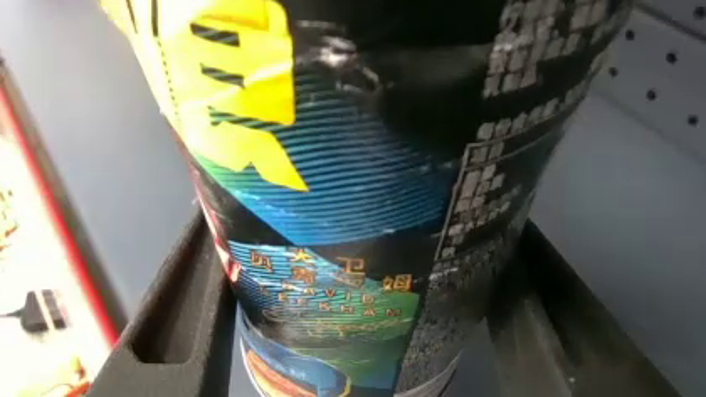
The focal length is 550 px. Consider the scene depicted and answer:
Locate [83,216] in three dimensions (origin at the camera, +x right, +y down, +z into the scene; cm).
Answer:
(-14.7, 0.9, 29.3)

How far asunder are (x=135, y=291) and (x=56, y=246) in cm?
6.0

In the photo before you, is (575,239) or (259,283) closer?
(259,283)

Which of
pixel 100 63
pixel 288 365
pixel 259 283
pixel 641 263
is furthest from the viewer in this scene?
pixel 100 63

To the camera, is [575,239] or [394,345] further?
[575,239]

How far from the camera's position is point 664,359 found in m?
0.243

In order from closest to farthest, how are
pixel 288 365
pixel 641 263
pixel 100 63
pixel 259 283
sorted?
1. pixel 259 283
2. pixel 288 365
3. pixel 641 263
4. pixel 100 63

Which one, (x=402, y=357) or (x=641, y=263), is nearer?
(x=402, y=357)

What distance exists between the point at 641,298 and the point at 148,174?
263 millimetres

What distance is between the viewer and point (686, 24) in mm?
276

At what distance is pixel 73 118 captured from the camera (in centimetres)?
34.2

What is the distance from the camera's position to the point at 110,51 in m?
0.387

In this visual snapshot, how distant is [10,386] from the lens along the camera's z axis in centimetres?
110.3

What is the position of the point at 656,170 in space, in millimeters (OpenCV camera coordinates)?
(164, -15, 307)

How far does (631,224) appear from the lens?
287mm

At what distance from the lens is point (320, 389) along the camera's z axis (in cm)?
11.4

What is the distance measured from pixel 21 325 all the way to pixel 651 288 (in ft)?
4.268

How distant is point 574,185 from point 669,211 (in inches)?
1.87

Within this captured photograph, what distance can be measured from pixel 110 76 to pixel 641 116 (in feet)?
1.085

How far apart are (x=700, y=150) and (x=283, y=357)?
10.80 inches

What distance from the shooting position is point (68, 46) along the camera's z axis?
39.2 cm

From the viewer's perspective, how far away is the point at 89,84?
1.195ft

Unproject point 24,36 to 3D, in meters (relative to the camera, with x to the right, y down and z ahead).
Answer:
(-0.245, -0.121, 0.400)
